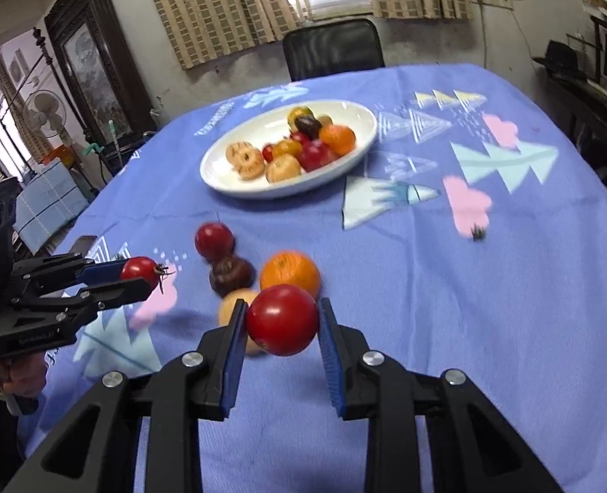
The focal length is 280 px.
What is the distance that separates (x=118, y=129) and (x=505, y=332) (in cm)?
204.0

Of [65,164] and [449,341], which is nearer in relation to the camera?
[449,341]

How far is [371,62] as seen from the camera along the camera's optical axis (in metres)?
0.963

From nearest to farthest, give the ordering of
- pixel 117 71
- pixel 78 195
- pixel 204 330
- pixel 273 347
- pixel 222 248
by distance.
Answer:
pixel 273 347, pixel 204 330, pixel 222 248, pixel 78 195, pixel 117 71

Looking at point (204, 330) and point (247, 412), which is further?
point (204, 330)

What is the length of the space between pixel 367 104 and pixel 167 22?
1.397 m

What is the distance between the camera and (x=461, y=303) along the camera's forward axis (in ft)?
0.586

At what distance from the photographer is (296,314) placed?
107 mm

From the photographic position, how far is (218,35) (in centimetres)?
108.2

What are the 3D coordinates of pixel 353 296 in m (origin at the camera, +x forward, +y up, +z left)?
(0.212, -0.039, -0.039)

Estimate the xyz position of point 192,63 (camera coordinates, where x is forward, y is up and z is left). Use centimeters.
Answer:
(120.8, 102.3, 60.7)

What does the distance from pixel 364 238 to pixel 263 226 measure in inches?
4.29

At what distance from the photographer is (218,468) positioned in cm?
13.6

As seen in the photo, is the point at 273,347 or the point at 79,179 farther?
the point at 79,179

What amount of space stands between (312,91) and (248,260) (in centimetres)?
47.4

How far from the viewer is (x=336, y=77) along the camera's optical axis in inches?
22.79

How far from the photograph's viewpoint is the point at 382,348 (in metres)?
0.177

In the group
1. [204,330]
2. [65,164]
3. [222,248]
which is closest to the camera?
[204,330]

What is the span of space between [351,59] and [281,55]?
16.95 inches

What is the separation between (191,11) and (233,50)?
34.1 centimetres

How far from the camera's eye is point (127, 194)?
1.475 feet

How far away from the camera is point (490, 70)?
0.969m

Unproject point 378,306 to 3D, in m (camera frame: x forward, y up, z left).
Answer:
(0.200, -0.045, -0.057)
